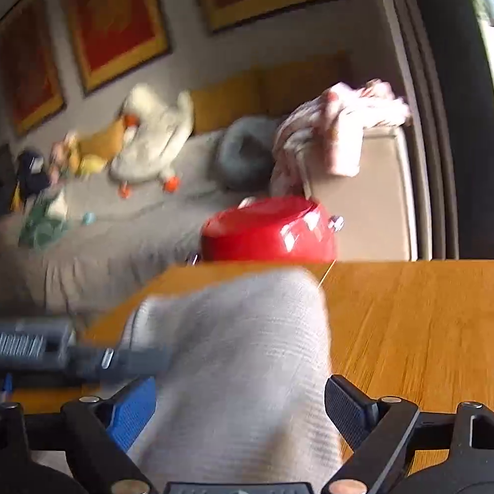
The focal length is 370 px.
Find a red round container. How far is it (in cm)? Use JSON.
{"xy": [290, 227], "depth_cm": 59.2}
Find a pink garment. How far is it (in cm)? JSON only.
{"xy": [337, 118], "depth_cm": 70.9}
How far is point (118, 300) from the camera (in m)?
1.30
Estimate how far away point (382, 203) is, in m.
0.77
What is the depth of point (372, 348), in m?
0.29
